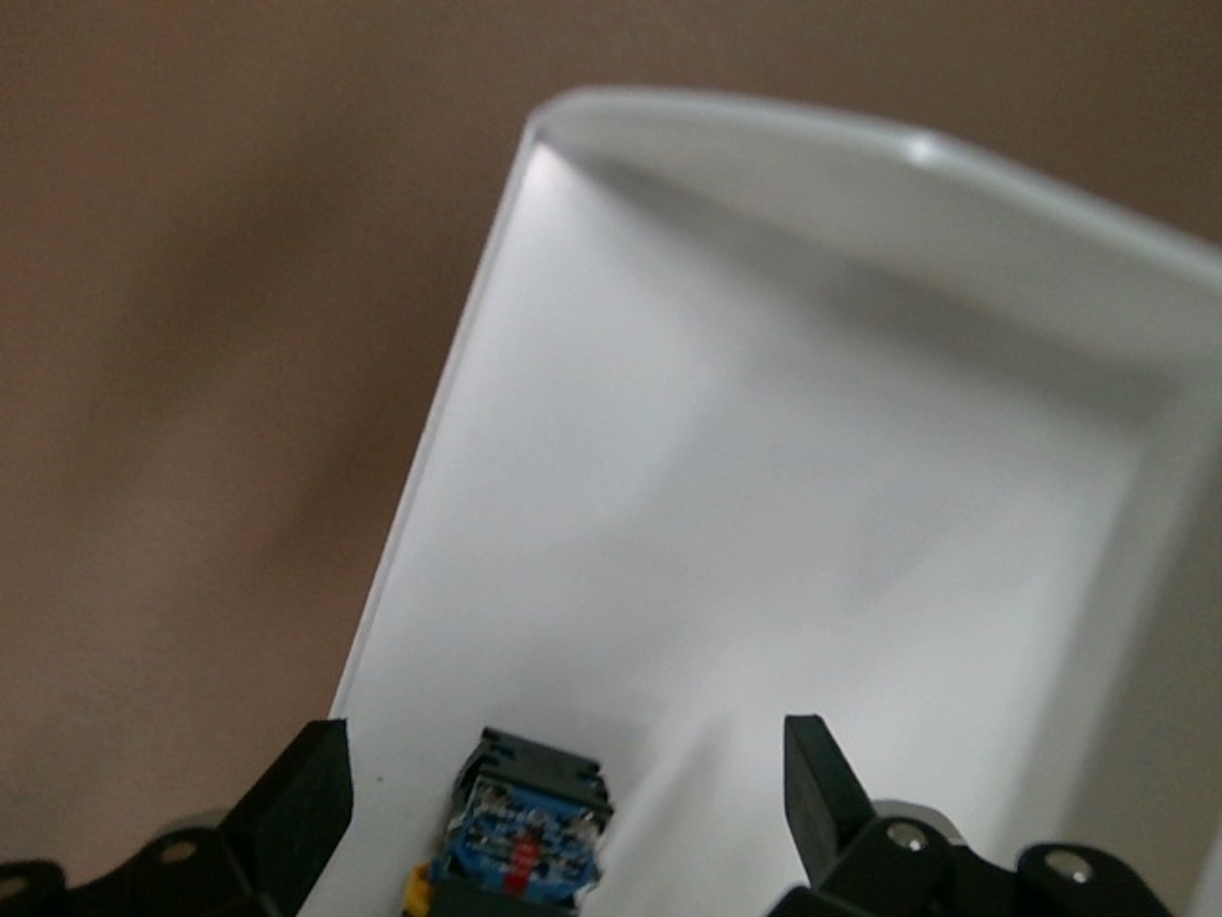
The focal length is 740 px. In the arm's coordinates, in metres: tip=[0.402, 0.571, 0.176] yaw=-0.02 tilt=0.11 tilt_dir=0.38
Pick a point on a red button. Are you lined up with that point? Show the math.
Red button: pixel (520, 828)
Where the gripper would land: (561, 675)
Error right in the image ≈ -0.011 m
Error up in the image ≈ -0.030 m
Image right, in the arm's axes = (cos(yaw), sin(yaw)) = (cos(-0.02), sin(-0.02)) = (1.000, -0.020)
Image up, in the arm's axes = (-sin(yaw), cos(yaw)) = (0.020, 1.000)
Move = error right × image right + error up × image up = -0.011 × (1.000, -0.020) + (-0.030) × (0.020, 1.000) = (-0.012, -0.030) m
Goal = tip + move = (0.402, 0.571) + (-0.012, -0.030) = (0.390, 0.541) m
Distance to move = √((-0.012)² + (-0.030)²) = 0.032 m
Lined up (within 0.02 m)? 0.032 ≥ 0.02, so no
